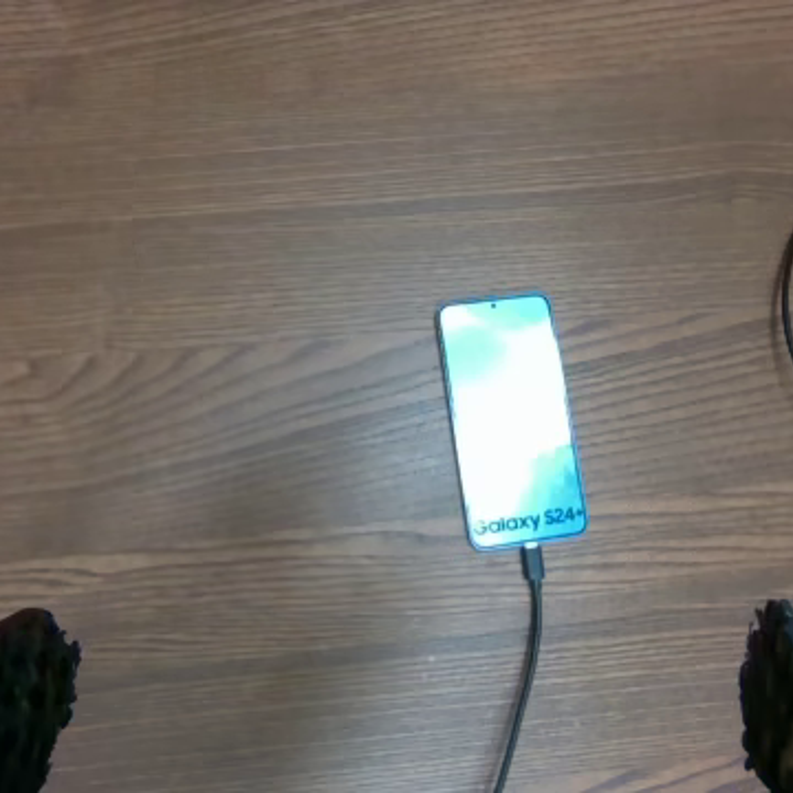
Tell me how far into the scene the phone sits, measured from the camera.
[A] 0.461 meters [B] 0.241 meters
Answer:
[A]
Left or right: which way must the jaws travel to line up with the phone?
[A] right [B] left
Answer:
[A]
